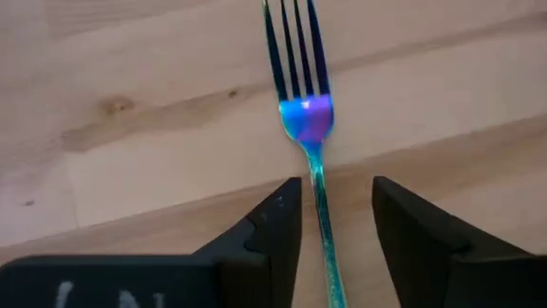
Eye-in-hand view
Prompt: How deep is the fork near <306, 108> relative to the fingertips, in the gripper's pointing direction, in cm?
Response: 4.4 centimetres

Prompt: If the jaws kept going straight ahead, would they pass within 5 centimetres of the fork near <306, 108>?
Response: Yes

